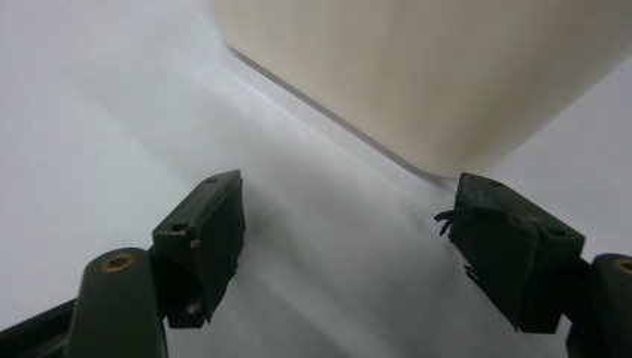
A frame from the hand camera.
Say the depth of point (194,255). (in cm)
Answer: 6.3 cm
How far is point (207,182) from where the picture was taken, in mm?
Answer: 83 mm
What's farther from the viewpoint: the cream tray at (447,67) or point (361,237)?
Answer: Point (361,237)
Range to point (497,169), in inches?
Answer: 5.1 in
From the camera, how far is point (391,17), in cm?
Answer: 7.6 cm
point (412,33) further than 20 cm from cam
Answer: No
